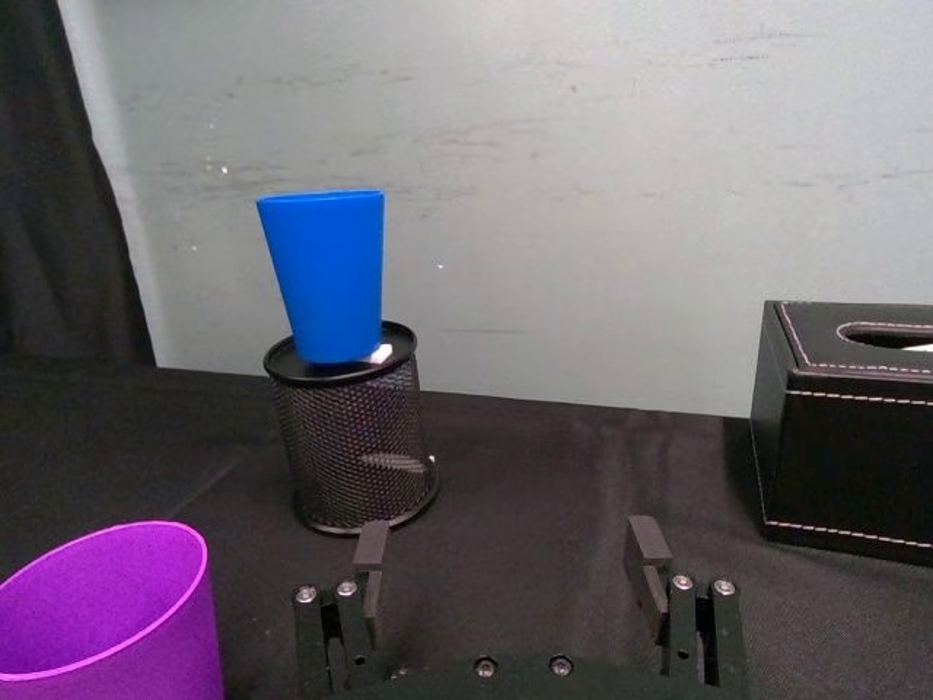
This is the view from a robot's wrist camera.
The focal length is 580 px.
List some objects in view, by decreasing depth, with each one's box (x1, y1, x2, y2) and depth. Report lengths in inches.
black mesh pen holder: [264, 322, 439, 534], 11.5 in
blue cup: [257, 190, 385, 363], 10.4 in
black leather tissue box: [751, 302, 933, 566], 10.1 in
purple cup: [0, 521, 223, 700], 8.2 in

